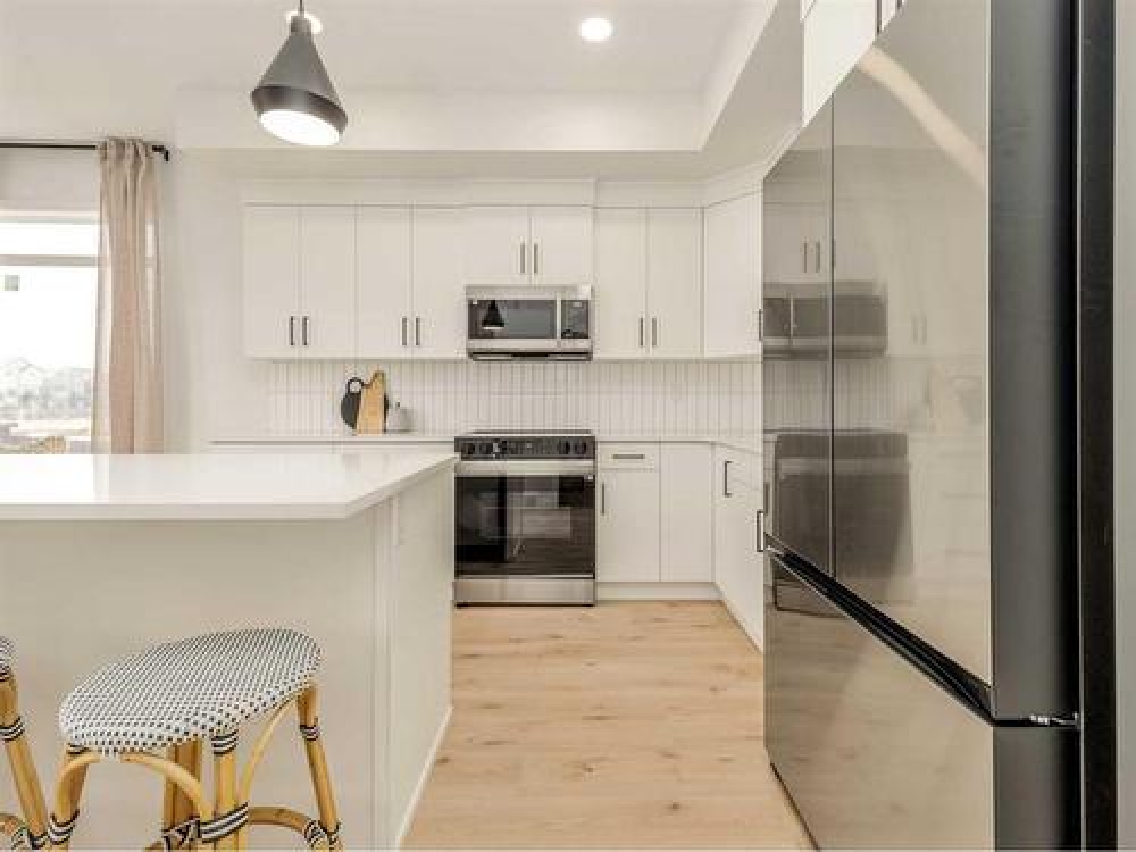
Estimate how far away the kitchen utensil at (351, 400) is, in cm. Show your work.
Opposite edges: (356, 376), (347, 427)
Real span ≈ 33.1 cm
Span in pixels = √((356 − 347)² + (427 − 376)²) = 52 px
Focal length ≈ 710 px
Depth = focal length × real span / span in pixels = 710 × 33.1 / 52 = 451.9 cm
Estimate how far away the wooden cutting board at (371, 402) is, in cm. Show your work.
Opposite edges: (378, 369), (369, 435)
Real span ≈ 41.5 cm
Span in pixels = √((378 − 369)² + (435 − 369)²) = 67 px
Depth = focal length × real span / span in pixels = 710 × 41.5 / 67 = 439.8 cm
